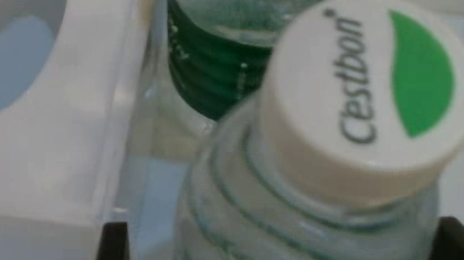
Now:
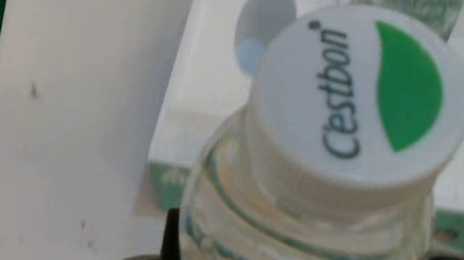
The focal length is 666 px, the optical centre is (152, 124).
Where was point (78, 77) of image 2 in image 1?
out of view
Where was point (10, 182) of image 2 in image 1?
out of view
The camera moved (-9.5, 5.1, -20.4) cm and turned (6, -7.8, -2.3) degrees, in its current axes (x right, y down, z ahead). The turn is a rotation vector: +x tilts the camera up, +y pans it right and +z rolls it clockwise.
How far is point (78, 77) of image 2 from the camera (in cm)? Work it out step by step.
Match in image 1: out of view, so can't triangulate
Depth: about 56.3 cm
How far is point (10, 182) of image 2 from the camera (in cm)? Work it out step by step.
Match in image 1: out of view, so can't triangulate
Depth: about 51.8 cm
